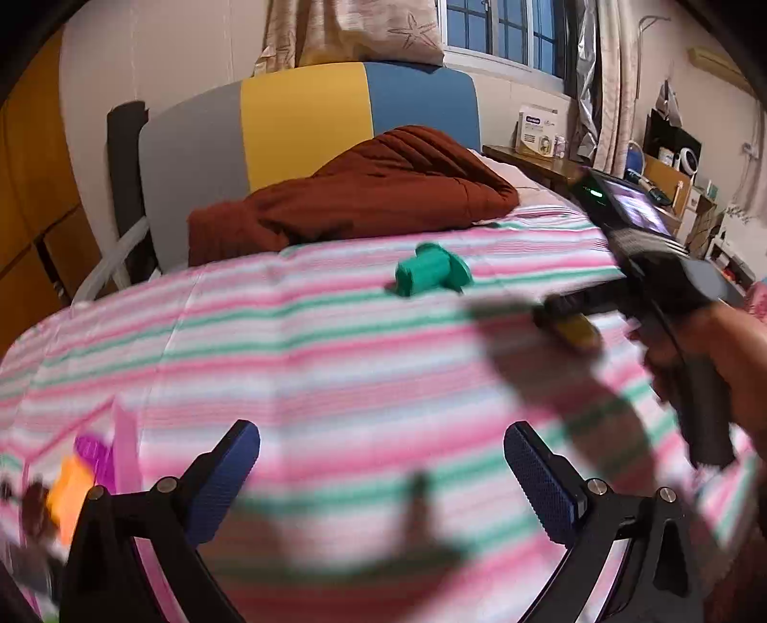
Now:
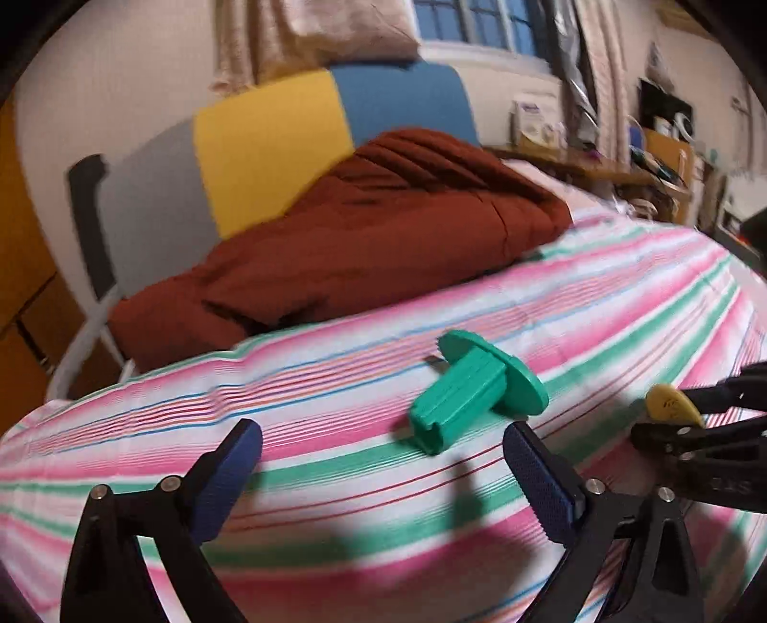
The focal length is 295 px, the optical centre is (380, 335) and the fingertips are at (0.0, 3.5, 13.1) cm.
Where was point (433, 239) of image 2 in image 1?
[421, 200]
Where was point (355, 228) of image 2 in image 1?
[372, 187]
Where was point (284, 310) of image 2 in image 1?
[322, 230]
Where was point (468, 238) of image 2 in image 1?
[443, 202]
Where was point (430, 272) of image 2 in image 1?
[416, 218]
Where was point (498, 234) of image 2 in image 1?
[462, 201]
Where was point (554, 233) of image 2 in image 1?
[505, 209]
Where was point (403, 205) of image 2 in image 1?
[404, 178]
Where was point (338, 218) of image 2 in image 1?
[359, 180]
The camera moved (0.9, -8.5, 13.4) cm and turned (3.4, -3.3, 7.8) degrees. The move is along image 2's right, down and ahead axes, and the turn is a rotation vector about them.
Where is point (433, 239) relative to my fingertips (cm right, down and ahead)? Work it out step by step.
Same point in image 1: (421, 200)
Lens distortion: too large to triangulate
Estimated depth ≈ 22.8 cm
Right of the camera ≈ 4.3 cm
Down from the camera ≈ -7.7 cm
From the fingertips = (right, down, depth) − fingertips = (4.3, -7.7, 22.8) − (0.0, 3.5, 13.1) = (4.3, -11.2, 9.7) cm
Would closing now pinch that exact spot? no
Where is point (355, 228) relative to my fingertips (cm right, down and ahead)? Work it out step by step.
Same point in image 1: (372, 187)
Lens distortion: too large to triangulate
Estimated depth ≈ 24.6 cm
Right of the camera ≈ -2.2 cm
Down from the camera ≈ -9.3 cm
From the fingertips = (right, down, depth) − fingertips = (-2.2, -9.3, 24.6) − (0.0, 3.5, 13.1) = (-2.2, -12.8, 11.5) cm
Would closing now pinch that exact spot? no
